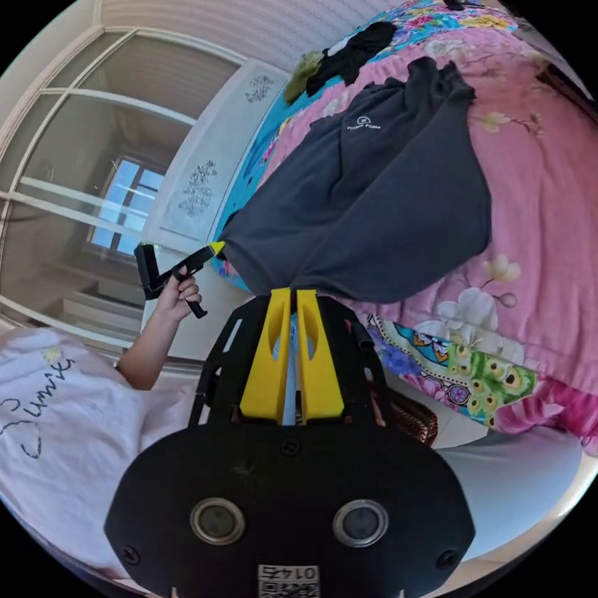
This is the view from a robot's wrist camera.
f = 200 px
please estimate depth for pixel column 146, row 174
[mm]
1087 millimetres, roughly.
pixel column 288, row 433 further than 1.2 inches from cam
Yes.
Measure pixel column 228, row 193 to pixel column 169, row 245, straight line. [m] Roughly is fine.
0.52 metres or so.
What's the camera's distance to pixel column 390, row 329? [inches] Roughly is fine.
About 10 inches from the camera.
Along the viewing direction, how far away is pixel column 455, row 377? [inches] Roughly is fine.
Depth: 7 inches.
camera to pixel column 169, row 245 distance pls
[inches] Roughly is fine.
Estimated at 44 inches.
